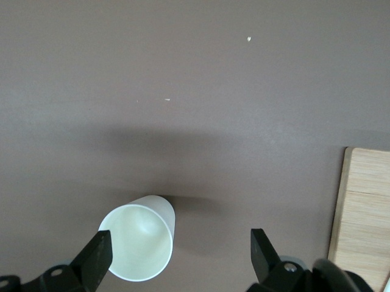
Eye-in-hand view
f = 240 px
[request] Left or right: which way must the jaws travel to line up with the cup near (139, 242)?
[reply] Left.
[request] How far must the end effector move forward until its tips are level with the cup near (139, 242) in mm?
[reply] 111 millimeters.
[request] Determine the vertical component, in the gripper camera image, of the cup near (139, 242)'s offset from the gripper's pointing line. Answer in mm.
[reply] Down: 69 millimeters.
